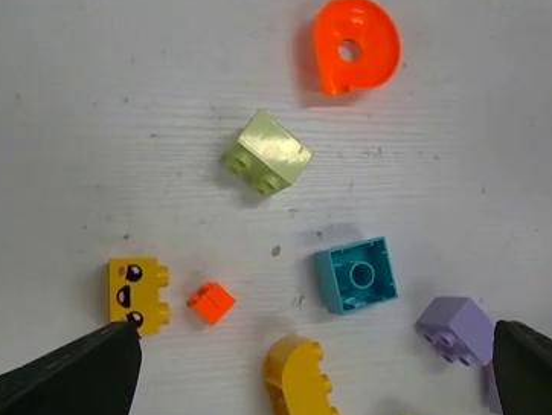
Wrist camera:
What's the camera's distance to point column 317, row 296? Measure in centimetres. Estimated at 29.9 cm.
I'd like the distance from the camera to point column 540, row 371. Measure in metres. Approximately 0.109 m.
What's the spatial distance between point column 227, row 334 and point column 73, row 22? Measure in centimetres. That's roughly 15.7 cm.
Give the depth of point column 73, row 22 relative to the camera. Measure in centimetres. About 28.4 cm from the camera.
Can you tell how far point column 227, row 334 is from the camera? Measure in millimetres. Its depth is about 284 mm.
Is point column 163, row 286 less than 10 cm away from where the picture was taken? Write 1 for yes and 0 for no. 0
